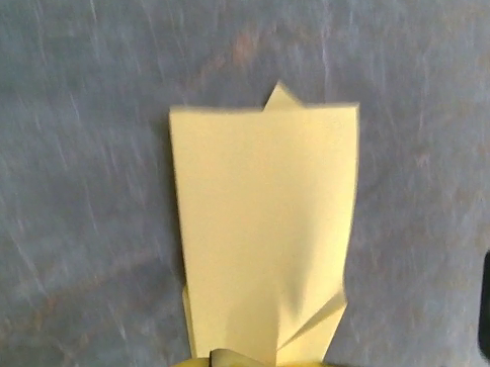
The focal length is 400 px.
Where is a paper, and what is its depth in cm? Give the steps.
Location: (267, 179)
Endpoints: (263, 112), (282, 361)
Span in pixels = sqrt((282 - 263)^2 + (361 - 112)^2) = 250 px
True span ≈ 10.6 cm
Distance = focal length * true span / span in pixels = 400 * 10.6 / 250 = 17.0 cm
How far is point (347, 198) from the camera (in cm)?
21.3
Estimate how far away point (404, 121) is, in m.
0.269
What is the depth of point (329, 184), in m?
0.198
